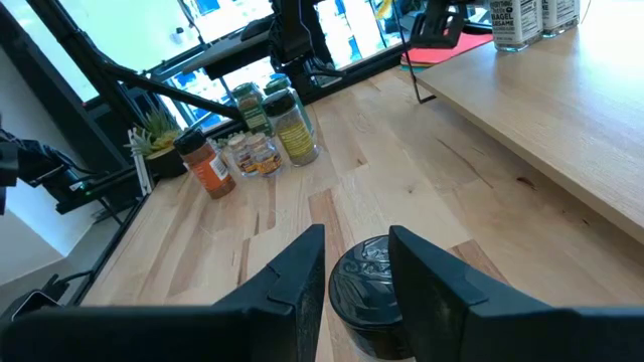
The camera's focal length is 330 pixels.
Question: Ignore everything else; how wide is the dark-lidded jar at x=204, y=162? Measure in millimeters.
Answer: 42 millimeters

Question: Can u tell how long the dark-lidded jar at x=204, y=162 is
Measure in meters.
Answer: 0.107 meters

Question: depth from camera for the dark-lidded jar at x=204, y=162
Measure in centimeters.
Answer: 47.2 centimeters

